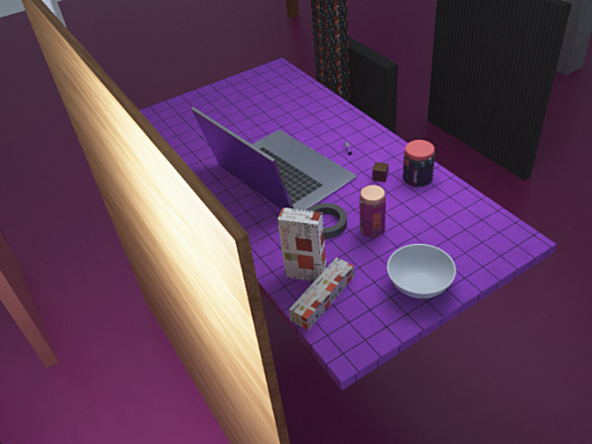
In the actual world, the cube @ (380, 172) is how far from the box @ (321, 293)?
45 centimeters.
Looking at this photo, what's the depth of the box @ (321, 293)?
125 centimeters.
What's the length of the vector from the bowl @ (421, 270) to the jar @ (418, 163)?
31 centimeters.
